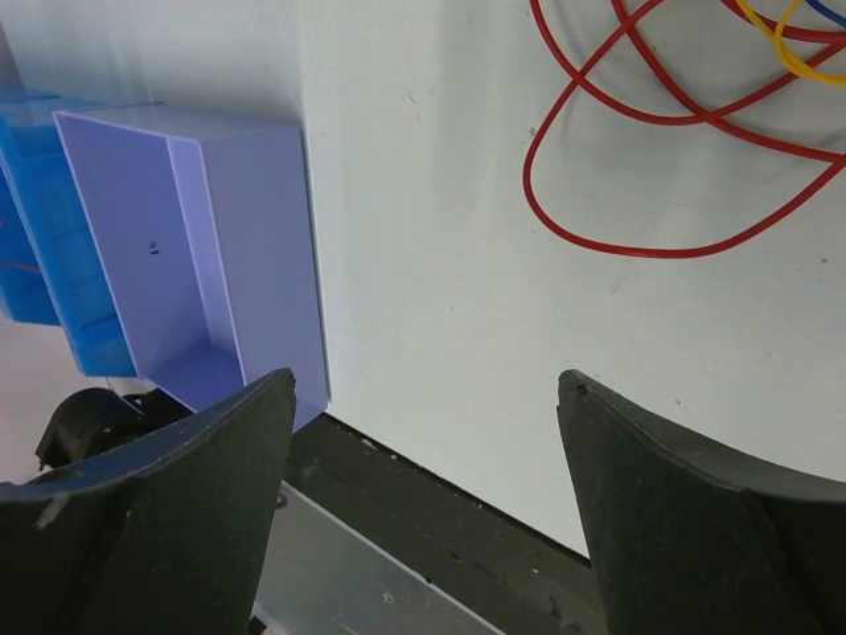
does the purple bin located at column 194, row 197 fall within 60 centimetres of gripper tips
yes
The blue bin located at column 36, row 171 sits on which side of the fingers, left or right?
left
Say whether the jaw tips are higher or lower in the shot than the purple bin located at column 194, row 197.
lower
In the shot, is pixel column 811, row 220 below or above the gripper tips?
above
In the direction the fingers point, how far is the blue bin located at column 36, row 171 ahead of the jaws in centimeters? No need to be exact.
22 centimetres
